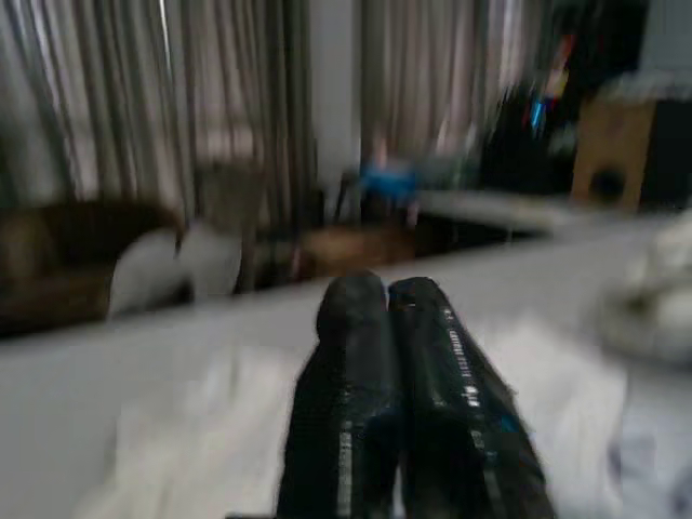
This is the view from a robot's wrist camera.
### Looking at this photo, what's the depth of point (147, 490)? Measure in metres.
Roughly 0.322m.

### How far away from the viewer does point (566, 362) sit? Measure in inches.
It's about 18.2in away.

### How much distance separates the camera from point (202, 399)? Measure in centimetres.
I'd estimate 42.8cm.

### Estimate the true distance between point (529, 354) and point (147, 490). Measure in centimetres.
~38.0cm

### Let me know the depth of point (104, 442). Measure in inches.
The depth is 14.8in.

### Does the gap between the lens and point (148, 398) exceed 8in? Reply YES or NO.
YES

